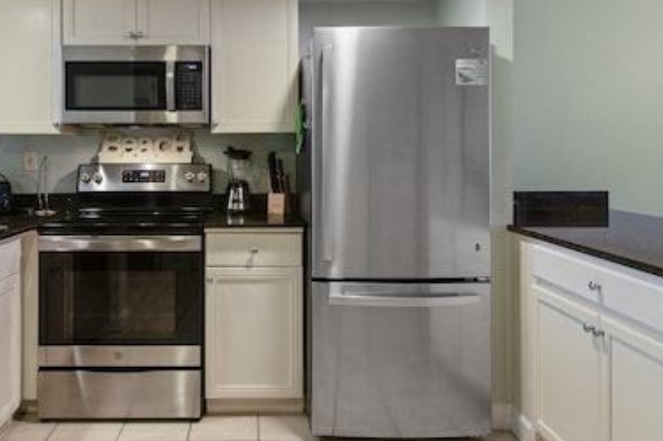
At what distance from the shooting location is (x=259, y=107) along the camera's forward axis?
2.84 metres

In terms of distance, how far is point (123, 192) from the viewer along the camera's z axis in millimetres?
2934

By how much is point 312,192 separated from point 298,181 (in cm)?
56

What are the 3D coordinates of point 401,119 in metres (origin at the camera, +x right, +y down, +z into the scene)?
(0.28, -0.42, 2.34)

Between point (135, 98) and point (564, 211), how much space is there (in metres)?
2.16

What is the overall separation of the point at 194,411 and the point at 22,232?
1139 millimetres

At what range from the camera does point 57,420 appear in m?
2.53

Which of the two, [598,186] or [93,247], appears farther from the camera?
[598,186]

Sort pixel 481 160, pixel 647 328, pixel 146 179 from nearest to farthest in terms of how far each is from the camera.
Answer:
pixel 647 328
pixel 481 160
pixel 146 179

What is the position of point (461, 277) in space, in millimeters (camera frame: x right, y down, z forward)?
(529, 231, 2455)

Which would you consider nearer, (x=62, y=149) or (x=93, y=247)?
(x=93, y=247)

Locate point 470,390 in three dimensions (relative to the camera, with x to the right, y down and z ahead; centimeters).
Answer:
(57, 71, 250)

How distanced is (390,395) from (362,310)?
0.38 m

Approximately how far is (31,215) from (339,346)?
1.76m

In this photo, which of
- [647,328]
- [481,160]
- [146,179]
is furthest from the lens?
[146,179]

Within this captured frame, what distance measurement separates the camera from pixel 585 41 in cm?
309

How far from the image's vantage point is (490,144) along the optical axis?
242 cm

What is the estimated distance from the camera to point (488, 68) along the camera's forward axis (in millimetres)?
2383

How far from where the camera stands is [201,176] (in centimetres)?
298

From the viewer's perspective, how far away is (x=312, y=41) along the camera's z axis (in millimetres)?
2320

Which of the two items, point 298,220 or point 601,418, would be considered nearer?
point 601,418

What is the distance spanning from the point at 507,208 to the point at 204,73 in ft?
5.13

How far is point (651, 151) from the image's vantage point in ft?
10.5
